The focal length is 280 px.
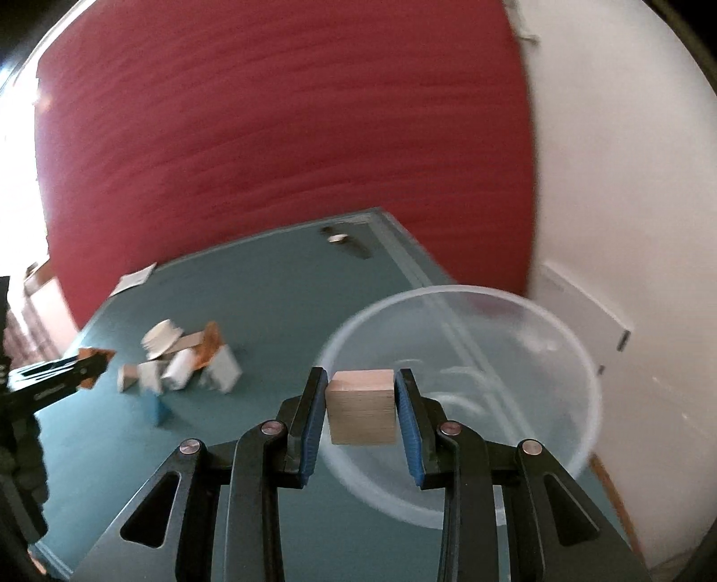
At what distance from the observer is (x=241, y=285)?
0.43 m

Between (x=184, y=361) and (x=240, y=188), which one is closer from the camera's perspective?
(x=184, y=361)

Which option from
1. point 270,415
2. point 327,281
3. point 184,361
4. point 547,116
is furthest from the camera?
point 547,116

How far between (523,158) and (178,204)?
3.190 feet

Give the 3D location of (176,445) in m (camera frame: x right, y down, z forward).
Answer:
(-0.168, 0.130, 0.191)

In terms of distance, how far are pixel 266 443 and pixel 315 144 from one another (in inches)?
25.45

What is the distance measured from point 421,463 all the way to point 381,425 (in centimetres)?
4.6

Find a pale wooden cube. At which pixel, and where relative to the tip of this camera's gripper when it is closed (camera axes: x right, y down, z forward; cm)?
(362, 407), offset (0.1, 0.6, -2.0)

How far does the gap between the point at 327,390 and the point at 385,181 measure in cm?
62.3

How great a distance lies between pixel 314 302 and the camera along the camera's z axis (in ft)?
1.17

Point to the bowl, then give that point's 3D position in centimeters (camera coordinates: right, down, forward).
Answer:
(560, 358), at (17.9, 4.8, 19.4)

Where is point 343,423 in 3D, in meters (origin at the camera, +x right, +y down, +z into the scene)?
(-0.006, 0.052, 0.112)

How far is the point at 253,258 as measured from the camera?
0.52 metres

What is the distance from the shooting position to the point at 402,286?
35.6 cm

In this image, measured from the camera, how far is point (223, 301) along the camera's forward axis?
0.40 m

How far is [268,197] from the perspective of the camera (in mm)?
609

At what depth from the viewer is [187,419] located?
0.710 ft

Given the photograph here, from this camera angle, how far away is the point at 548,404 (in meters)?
0.18

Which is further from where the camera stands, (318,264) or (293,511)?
(318,264)
